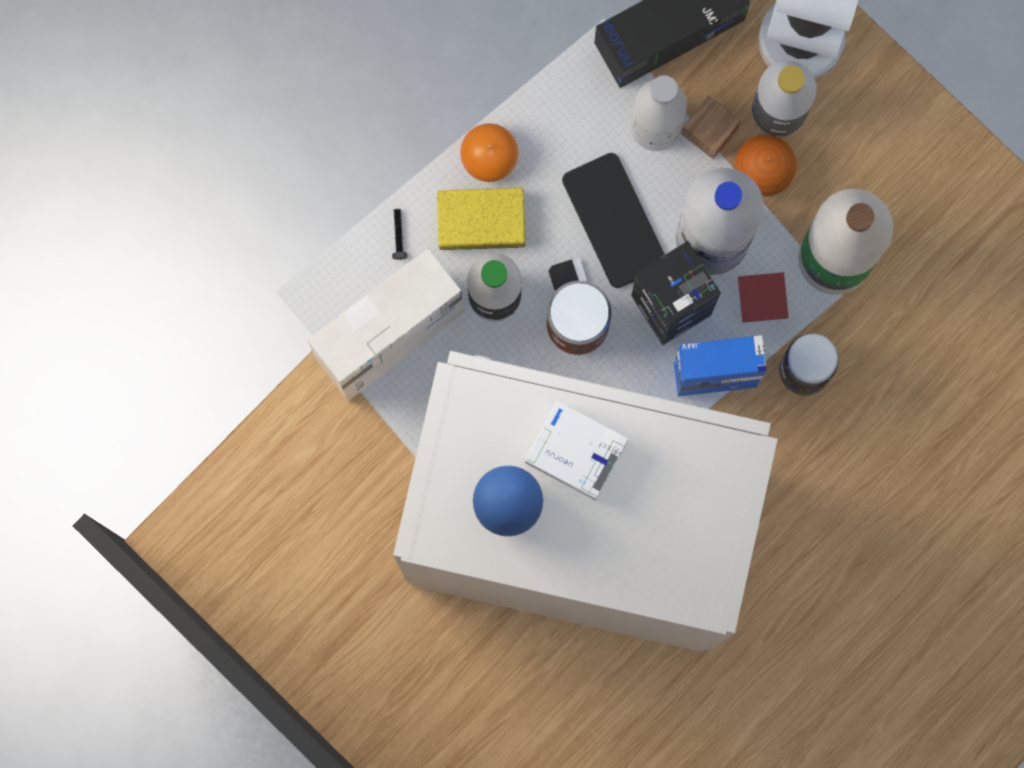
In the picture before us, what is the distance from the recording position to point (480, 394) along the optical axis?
3.731 m

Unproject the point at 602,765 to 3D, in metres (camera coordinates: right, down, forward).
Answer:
(0.105, 0.445, 4.161)

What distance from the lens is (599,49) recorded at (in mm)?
4240

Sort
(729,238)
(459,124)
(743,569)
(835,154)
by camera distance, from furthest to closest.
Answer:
(459,124), (835,154), (729,238), (743,569)

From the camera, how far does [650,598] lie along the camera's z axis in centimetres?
370.7

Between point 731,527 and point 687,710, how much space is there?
0.510 m

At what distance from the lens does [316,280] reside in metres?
4.224

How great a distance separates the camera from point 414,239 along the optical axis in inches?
166.53

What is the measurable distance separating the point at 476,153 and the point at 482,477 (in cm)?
62.4

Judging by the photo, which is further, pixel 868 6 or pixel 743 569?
pixel 868 6

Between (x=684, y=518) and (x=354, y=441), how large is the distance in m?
0.613

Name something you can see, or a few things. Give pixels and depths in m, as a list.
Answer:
- phone (612, 218): 4.225 m
- jar (808, 364): 4.091 m

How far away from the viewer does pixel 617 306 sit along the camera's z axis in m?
4.221

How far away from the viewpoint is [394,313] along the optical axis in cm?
402.4

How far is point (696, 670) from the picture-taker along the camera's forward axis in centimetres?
417.4

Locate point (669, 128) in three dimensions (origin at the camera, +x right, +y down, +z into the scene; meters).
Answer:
(0.181, -0.294, 4.105)

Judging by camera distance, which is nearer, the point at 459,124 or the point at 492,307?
the point at 492,307
